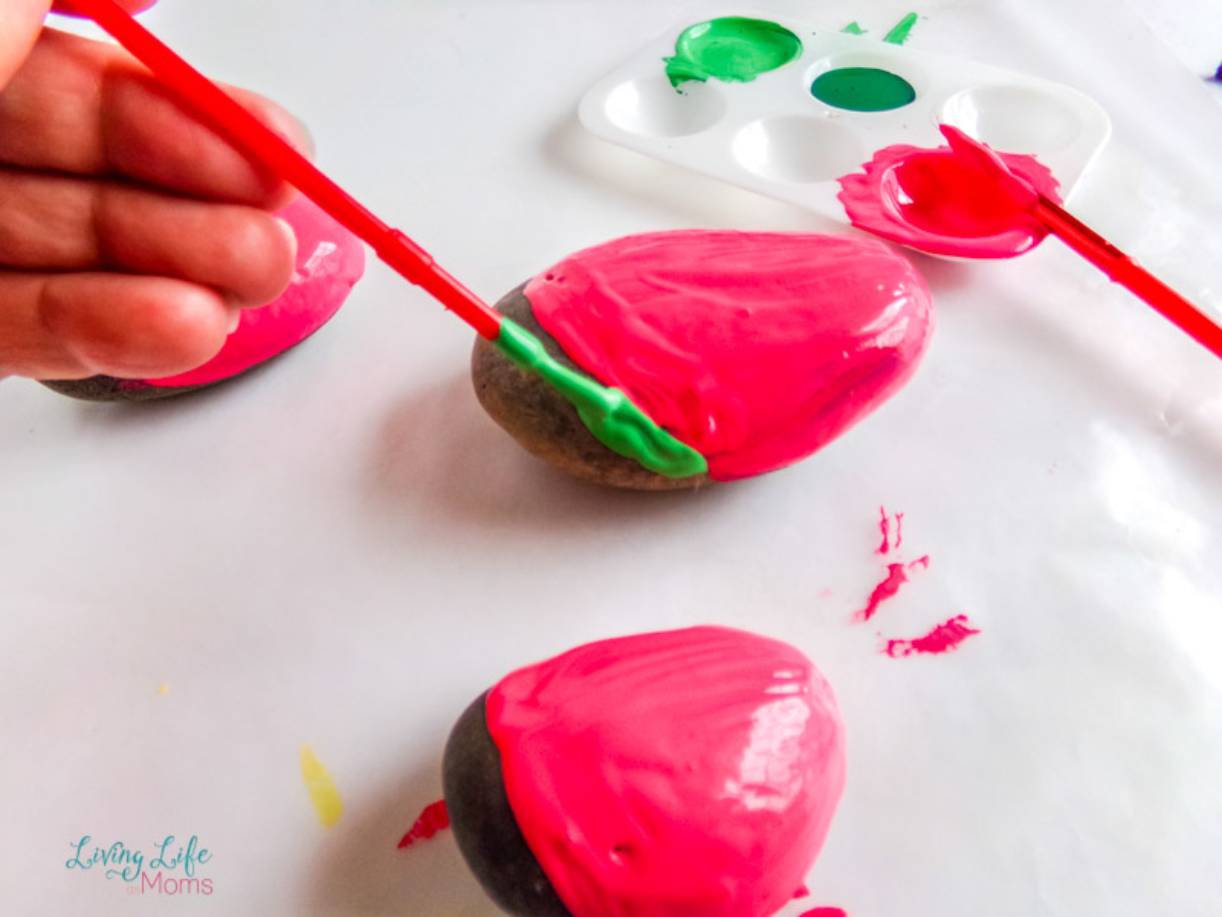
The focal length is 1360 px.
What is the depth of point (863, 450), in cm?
25.3
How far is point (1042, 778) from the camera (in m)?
0.213
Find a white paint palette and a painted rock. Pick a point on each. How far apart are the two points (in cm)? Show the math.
White paint palette: pixel (831, 135), depth ≈ 30.3 cm
Painted rock: pixel (715, 346), depth ≈ 22.4 cm
Gap across the image ≈ 6.2 cm
Depth gap = 30.3 - 22.4 = 7.9 cm
Straight-line distance = √(gap across the image² + depth gap²) = √(6.2² + 7.9²) = 10.0 cm
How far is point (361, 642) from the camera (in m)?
0.230
